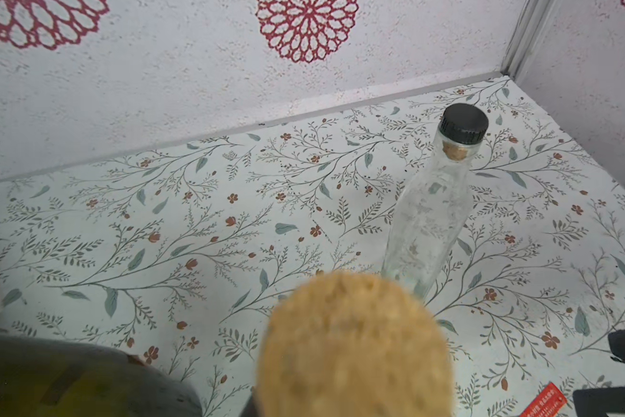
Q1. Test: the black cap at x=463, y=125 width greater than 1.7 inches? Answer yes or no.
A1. no

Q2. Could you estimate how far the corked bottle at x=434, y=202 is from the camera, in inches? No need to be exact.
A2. 10 inches

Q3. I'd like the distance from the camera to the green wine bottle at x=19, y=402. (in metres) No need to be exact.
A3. 0.16 metres

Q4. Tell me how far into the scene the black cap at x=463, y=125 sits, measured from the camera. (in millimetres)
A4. 210 millimetres

